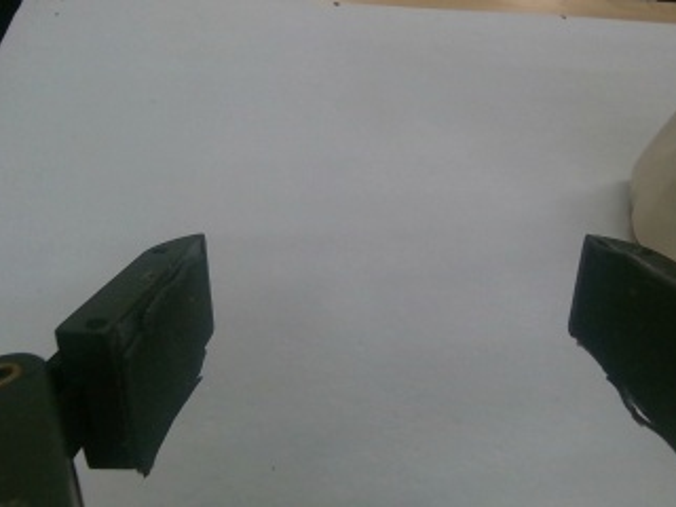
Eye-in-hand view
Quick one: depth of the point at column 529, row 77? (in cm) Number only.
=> 31.3
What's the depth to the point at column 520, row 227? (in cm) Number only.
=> 21.9
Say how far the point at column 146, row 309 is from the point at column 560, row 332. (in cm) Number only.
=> 16.6
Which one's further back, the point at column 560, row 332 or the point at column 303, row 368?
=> point at column 560, row 332
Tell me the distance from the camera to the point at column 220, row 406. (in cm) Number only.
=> 14.6
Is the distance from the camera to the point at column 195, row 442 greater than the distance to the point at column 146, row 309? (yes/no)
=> yes
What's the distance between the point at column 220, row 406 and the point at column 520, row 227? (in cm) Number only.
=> 15.7
